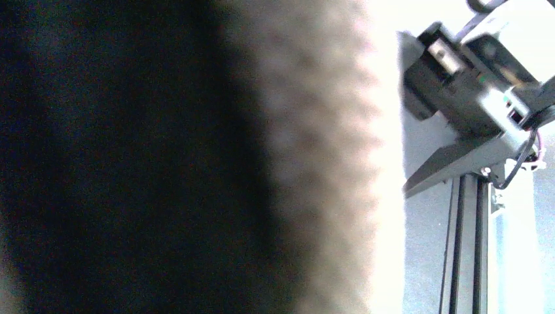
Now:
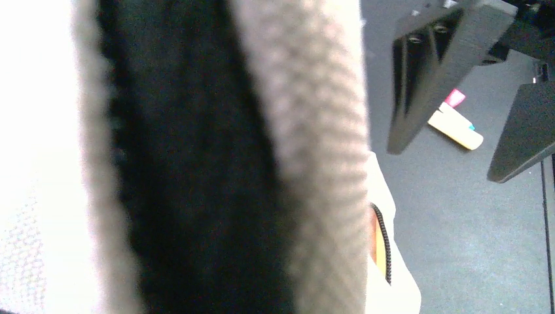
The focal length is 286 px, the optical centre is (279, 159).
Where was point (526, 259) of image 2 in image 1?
[423, 299]
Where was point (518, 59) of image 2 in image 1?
[446, 129]
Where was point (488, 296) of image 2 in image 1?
out of view
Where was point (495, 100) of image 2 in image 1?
[424, 156]
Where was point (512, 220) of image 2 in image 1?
[419, 262]
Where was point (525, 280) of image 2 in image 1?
out of view
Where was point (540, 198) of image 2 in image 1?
[443, 247]
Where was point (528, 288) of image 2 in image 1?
out of view
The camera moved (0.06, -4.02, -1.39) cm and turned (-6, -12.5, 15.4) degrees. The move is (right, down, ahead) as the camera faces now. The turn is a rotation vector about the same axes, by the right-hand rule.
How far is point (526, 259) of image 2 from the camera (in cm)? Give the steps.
In image 1: (423, 299)
Lens distortion: small
Corrected for the turn = (423, 299) rotated by (6, 12.5, -15.4) degrees = (538, 227)
Disparity in y = 227 - 259 = -32 px
Pixels from centre = 227 - 159 = 68 px
Depth = (focal length * move down - pixels from centre * move ahead) / disparity = (286 * (-4.02) - 68 * (-1.39)) / (-32) = (-1149.72 - (-94.52)) / (-32) = -1055.2 / (-32) = 33.0 cm
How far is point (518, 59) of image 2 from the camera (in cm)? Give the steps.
In image 1: (446, 129)
Lens distortion: small
Corrected for the turn = (446, 129) rotated by (6, 12.5, -15.4) degrees = (527, 29)
Disparity in y = 29 - 59 = -30 px
Pixels from centre = 29 - 159 = -130 px
Depth = (focal length * move down - pixels from centre * move ahead) / disparity = (286 * (-4.02) - (-130) * (-1.39)) / (-30) = (-1149.72 - 180.7) / (-30) = -1330.42 / (-30) = 44.3 cm
